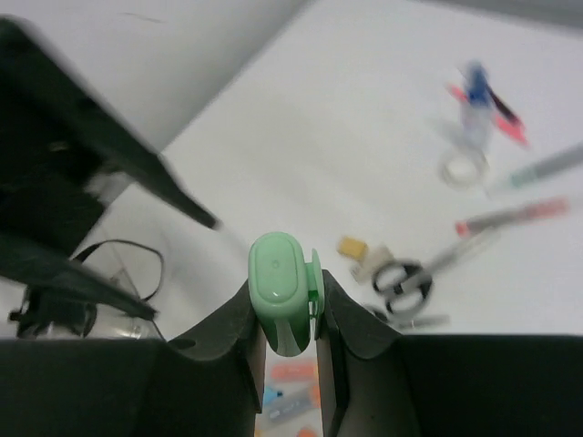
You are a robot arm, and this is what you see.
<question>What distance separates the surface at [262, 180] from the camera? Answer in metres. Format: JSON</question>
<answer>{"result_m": 0.576}</answer>
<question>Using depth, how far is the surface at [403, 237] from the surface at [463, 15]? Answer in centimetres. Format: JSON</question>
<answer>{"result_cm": 39.7}</answer>
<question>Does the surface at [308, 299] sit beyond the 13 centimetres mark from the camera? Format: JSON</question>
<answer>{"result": false}</answer>
